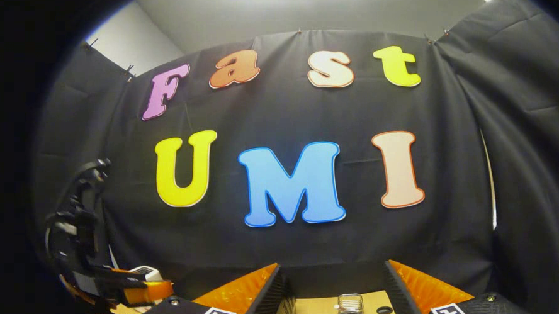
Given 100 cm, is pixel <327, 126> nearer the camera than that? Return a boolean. True
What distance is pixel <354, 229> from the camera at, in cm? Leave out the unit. 61.1
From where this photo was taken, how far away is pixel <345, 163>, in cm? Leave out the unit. 65.9
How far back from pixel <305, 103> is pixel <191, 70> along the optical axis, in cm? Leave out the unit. 14.6
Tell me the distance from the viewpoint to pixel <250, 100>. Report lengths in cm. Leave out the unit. 76.4
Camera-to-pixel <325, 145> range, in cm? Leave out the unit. 67.6
